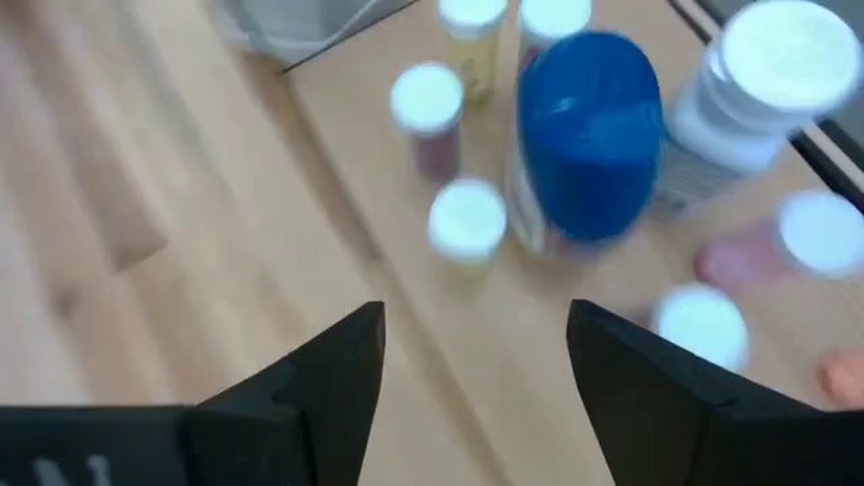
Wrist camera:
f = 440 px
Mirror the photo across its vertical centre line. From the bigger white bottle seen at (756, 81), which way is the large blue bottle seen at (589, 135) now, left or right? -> right
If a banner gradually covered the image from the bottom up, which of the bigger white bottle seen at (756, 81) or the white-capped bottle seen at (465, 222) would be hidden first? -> the white-capped bottle
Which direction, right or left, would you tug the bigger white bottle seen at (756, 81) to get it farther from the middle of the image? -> right
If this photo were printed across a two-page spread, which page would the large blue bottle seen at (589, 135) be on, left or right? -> right
